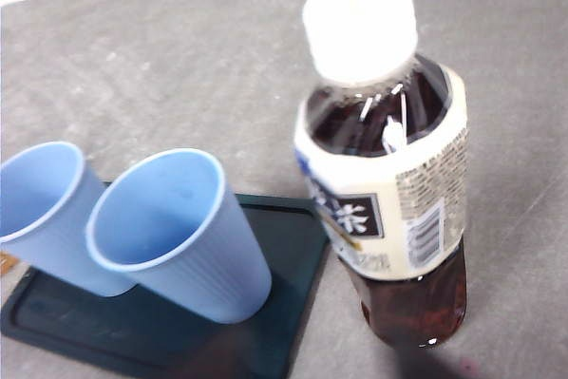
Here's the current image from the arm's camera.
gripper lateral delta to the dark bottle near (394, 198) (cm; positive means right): 2.8
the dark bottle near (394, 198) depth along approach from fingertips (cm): 3.7
